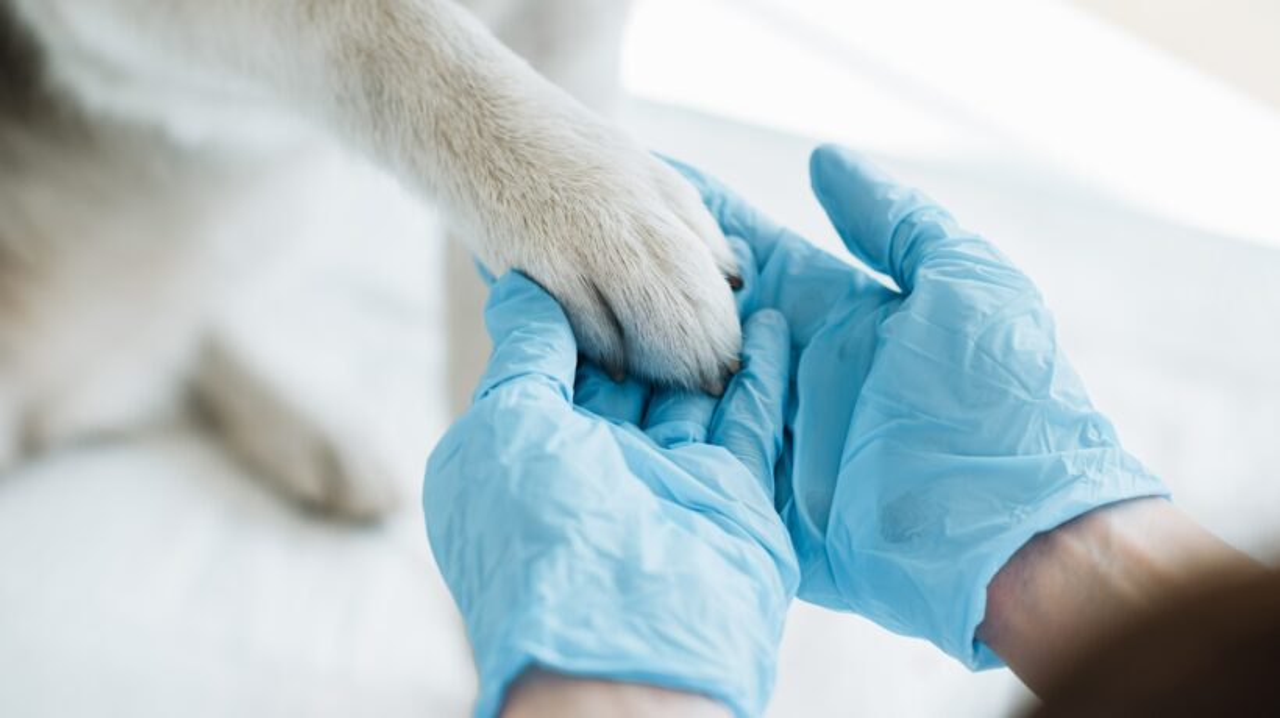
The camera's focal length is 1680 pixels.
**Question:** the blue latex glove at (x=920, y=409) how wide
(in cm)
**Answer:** 9.3 cm.

